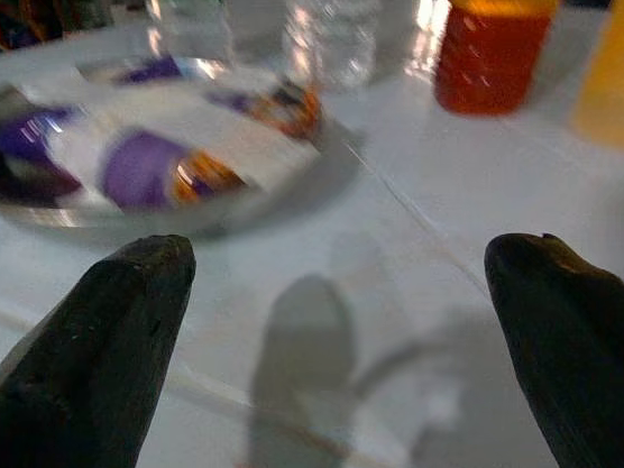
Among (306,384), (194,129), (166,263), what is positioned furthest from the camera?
(194,129)

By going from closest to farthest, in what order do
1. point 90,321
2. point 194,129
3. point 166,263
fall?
point 90,321 → point 166,263 → point 194,129

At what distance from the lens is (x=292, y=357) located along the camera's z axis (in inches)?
5.28

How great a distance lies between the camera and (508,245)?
95 mm

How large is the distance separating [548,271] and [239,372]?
0.282 feet

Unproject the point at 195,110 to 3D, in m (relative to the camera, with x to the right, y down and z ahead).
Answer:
(-0.049, -0.052, 0.190)

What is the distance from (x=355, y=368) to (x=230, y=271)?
0.196 ft

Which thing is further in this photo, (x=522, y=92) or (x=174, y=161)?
(x=522, y=92)

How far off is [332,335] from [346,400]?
0.022 meters

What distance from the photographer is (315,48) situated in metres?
0.306

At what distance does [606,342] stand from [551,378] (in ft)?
0.051

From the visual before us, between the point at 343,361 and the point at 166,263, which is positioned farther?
the point at 343,361

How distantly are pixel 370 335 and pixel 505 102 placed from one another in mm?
207

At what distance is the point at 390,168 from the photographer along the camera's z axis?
0.232 metres

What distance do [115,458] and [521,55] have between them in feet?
0.919

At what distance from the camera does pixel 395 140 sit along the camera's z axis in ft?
0.859

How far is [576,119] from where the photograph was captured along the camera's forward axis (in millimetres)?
280

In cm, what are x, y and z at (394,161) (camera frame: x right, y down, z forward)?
(4.4, -3.9, 24.1)

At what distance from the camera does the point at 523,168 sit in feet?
0.781

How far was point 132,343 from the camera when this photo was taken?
6.9cm

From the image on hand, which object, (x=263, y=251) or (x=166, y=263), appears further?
(x=263, y=251)

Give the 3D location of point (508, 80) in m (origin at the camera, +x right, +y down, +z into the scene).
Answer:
(0.118, -0.092, 0.270)

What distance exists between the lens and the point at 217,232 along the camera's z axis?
185 mm
